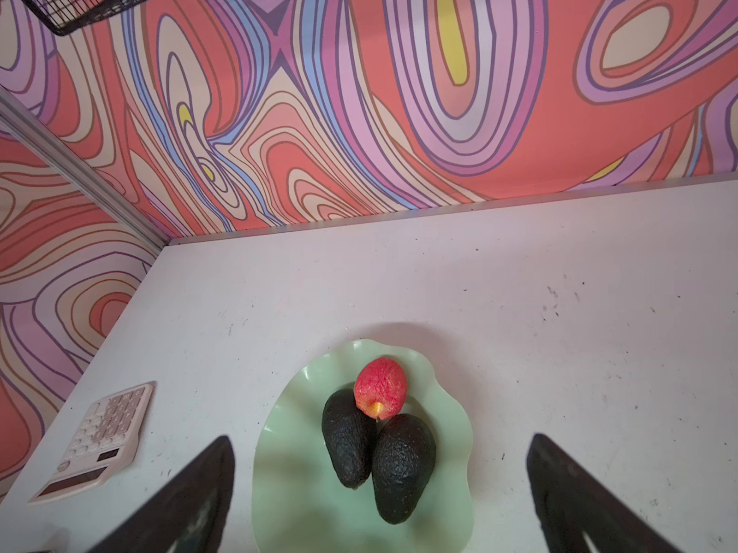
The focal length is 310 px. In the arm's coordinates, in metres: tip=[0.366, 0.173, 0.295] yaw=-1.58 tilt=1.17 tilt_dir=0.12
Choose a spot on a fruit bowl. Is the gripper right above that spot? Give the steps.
Fruit bowl: at (308, 515)
Spot straight below the gripper: (454, 510)
Gap right in the image ≈ -0.154 m
Gap up in the image ≈ 0.004 m
Image right, in the arm's axes = (cos(yaw), sin(yaw)) = (cos(-1.58), sin(-1.58)) = (-0.009, -1.000)
Image up, in the arm's axes = (-sin(yaw), cos(yaw)) = (1.000, -0.009)
Move = gap right × image right + gap up × image up = -0.154 × (-0.009, -1.000) + 0.004 × (1.000, -0.009) = (0.005, 0.154) m
Goal = tip + move = (0.366, 0.173) + (0.005, 0.154) = (0.371, 0.327) m
Length of the move = √(0.005² + 0.154²) = 0.154 m
Lined up (within 0.02 m)? 0.154 ≥ 0.02, so no
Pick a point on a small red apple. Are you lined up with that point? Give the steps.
Small red apple: at (382, 386)
Spot straight below the gripper: (454, 510)
Gap right in the image ≈ -0.053 m
Gap up in the image ≈ 0.097 m
Image right, in the arm's axes = (cos(yaw), sin(yaw)) = (cos(-1.58), sin(-1.58)) = (-0.009, -1.000)
Image up, in the arm's axes = (-sin(yaw), cos(yaw)) = (1.000, -0.009)
Move = gap right × image right + gap up × image up = -0.053 × (-0.009, -1.000) + 0.097 × (1.000, -0.009) = (0.097, 0.052) m
Goal = tip + move = (0.366, 0.173) + (0.097, 0.052) = (0.463, 0.225) m
Length of the move = √(0.097² + 0.052²) = 0.110 m
Lined up (within 0.02 m)? 0.110 ≥ 0.02, so no
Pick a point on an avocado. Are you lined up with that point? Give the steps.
Avocado: at (404, 459)
Spot straight below the gripper: (454, 510)
Gap right in the image ≈ -0.038 m
Gap up in the image ≈ 0.038 m
Image right, in the arm's axes = (cos(yaw), sin(yaw)) = (cos(-1.58), sin(-1.58)) = (-0.009, -1.000)
Image up, in the arm's axes = (-sin(yaw), cos(yaw)) = (1.000, -0.009)
Move = gap right × image right + gap up × image up = -0.038 × (-0.009, -1.000) + 0.038 × (1.000, -0.009) = (0.038, 0.038) m
Goal = tip + move = (0.366, 0.173) + (0.038, 0.038) = (0.404, 0.211) m
Length of the move = √(0.038² + 0.038²) = 0.054 m
Lined up (within 0.02 m)? 0.054 ≥ 0.02, so no
